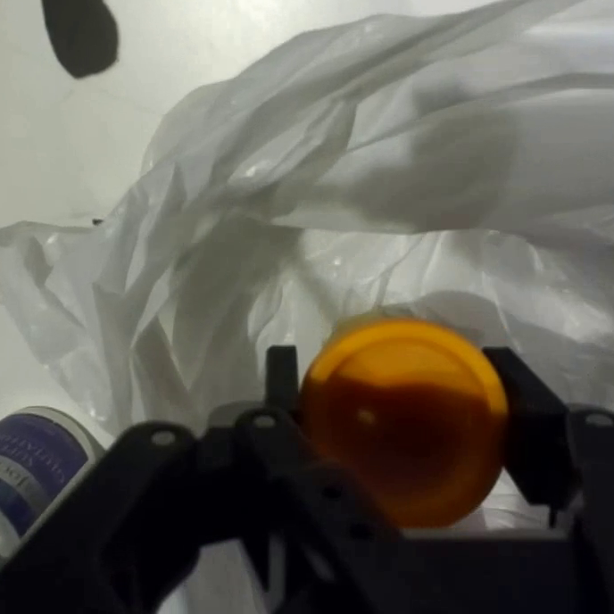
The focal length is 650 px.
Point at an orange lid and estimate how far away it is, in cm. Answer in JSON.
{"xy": [402, 389], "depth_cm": 15.4}
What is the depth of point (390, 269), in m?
0.21
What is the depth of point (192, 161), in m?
0.15
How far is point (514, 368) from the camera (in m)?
0.15
